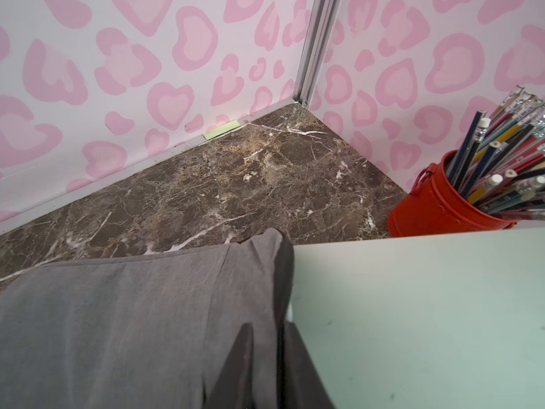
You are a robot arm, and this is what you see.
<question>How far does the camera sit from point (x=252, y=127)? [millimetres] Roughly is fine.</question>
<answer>432 millimeters</answer>
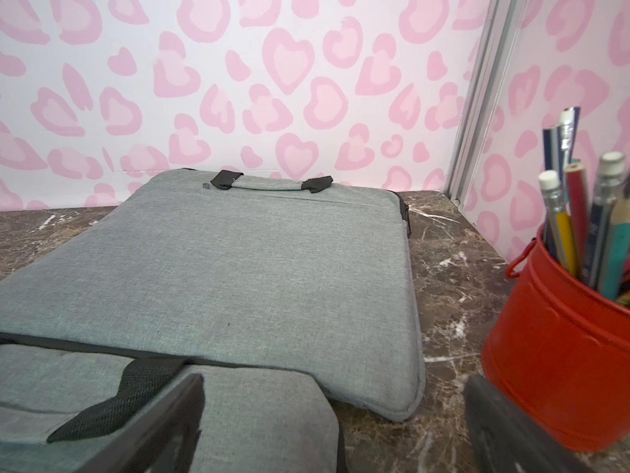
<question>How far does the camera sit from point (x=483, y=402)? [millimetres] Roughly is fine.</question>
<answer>81 millimeters</answer>
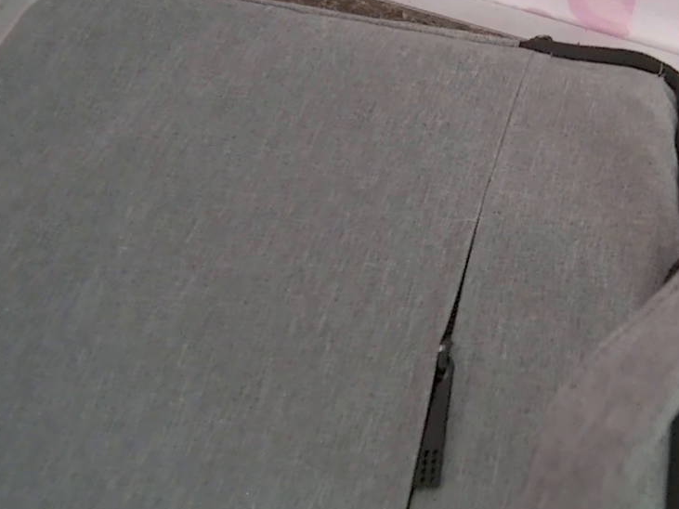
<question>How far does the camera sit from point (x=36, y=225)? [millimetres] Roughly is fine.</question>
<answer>281 millimeters</answer>
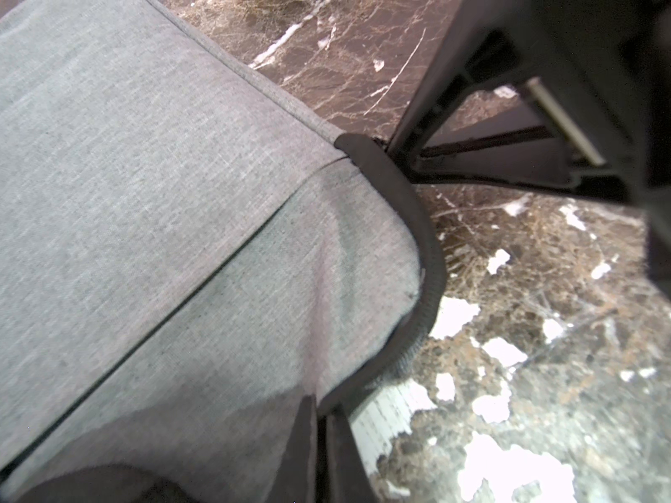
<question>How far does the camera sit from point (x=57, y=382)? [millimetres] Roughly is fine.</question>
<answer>97 millimeters</answer>
